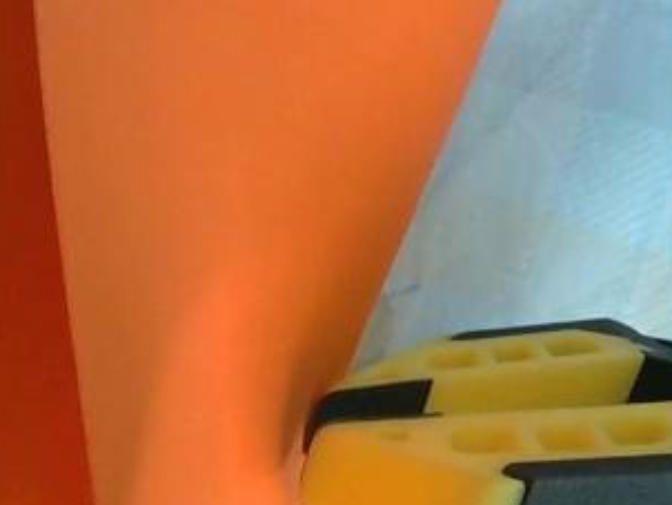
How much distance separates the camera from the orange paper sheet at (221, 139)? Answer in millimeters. The camera is 116 millimeters from the orange paper sheet at (221, 139).
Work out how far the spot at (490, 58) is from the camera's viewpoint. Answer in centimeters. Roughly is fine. About 18 centimeters from the camera.
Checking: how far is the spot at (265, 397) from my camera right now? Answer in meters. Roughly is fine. About 0.14 meters.
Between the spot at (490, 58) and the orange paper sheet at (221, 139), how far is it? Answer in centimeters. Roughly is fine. It's about 8 centimeters.
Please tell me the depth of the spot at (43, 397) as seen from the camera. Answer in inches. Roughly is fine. The camera is 4 inches from the spot at (43, 397).
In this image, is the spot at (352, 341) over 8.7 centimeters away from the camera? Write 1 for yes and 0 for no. 1
